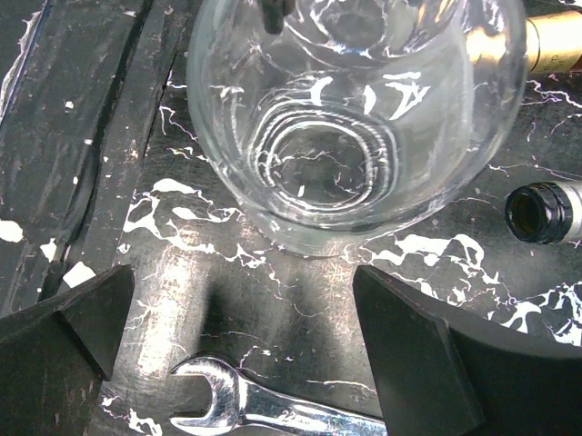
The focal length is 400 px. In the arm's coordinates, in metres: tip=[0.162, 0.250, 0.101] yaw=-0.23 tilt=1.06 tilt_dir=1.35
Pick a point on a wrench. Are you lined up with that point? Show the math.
Wrench: pixel (247, 404)
Spot straight below the gripper: (245, 280)
Gap right in the image ≈ 0.001 m
Gap up in the image ≈ -0.069 m
Image right, in the arm's axes = (cos(yaw), sin(yaw)) = (cos(-0.23), sin(-0.23)) = (0.974, -0.228)
Image up, in the arm's axes = (-sin(yaw), cos(yaw)) = (0.228, 0.974)
Move = gap right * image right + gap up * image up = 0.001 * (0.974, -0.228) + (-0.069) * (0.228, 0.974) = (-0.015, -0.067) m
New position = tip + move = (0.162, 0.250) + (-0.015, -0.067) = (0.147, 0.183) m
Distance to move = sqrt((-0.015)^2 + (-0.067)^2) = 0.069 m
Lined up (within 0.02 m)? 0.069 >= 0.02, so no
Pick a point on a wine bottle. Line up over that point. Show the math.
Wine bottle: pixel (579, 40)
Spot straight below the gripper: (245, 280)
Gap right in the image ≈ 0.174 m
Gap up in the image ≈ 0.118 m
Image right, in the arm's axes = (cos(yaw), sin(yaw)) = (cos(-0.23), sin(-0.23)) = (0.974, -0.228)
Image up, in the arm's axes = (-sin(yaw), cos(yaw)) = (0.228, 0.974)
Move = gap right * image right + gap up * image up = 0.174 * (0.974, -0.228) + 0.118 * (0.228, 0.974) = (0.196, 0.075) m
New position = tip + move = (0.162, 0.250) + (0.196, 0.075) = (0.358, 0.325) m
Distance to move = sqrt(0.196^2 + 0.075^2) = 0.210 m
Lined up to begin with (within 0.02 m)? 0.210 >= 0.02, so no
